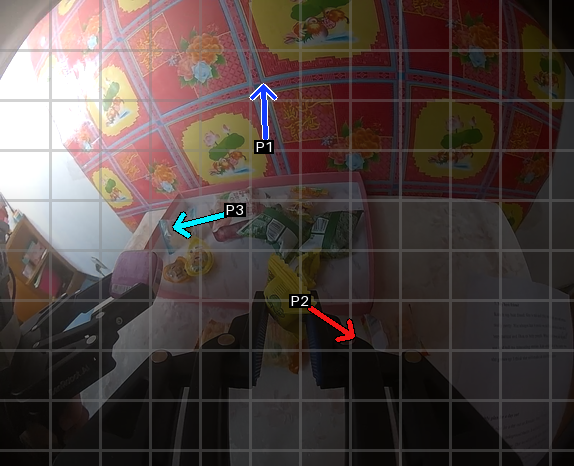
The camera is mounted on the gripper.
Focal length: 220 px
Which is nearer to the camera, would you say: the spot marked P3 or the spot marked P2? The spot marked P2.
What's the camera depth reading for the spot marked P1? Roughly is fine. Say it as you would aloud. Nineteen centimetres.
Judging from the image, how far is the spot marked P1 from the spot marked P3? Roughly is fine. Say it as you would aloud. Twenty-one centimetres.
